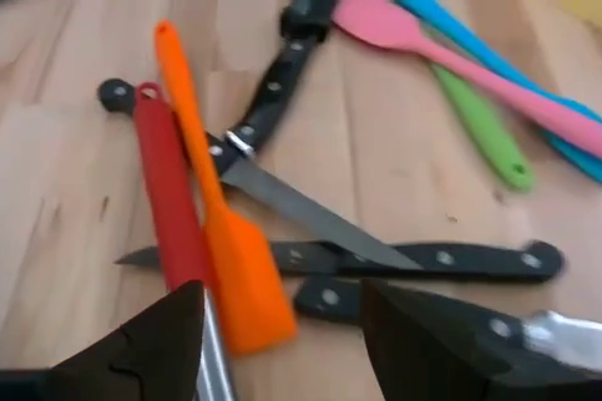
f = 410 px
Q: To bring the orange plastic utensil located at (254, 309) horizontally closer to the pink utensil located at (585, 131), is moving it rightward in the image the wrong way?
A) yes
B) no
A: B)
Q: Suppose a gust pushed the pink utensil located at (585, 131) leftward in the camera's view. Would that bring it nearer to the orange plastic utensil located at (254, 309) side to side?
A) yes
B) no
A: A)
